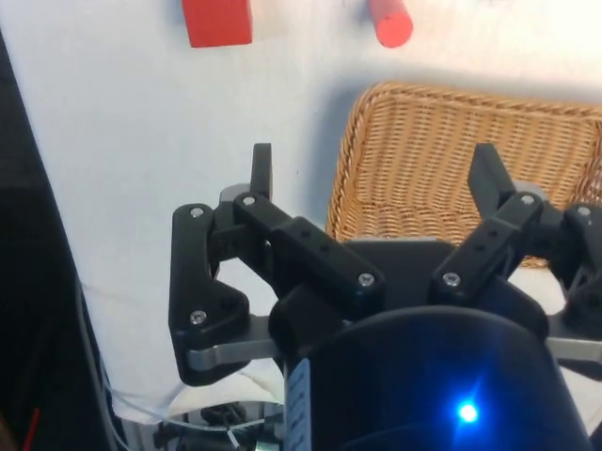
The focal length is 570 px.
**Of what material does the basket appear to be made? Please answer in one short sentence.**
The basket appears to be made of woven wicker.

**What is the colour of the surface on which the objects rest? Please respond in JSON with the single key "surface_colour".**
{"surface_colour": "white"}

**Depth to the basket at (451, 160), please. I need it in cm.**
58.4

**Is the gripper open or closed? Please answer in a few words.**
The gripper is open.

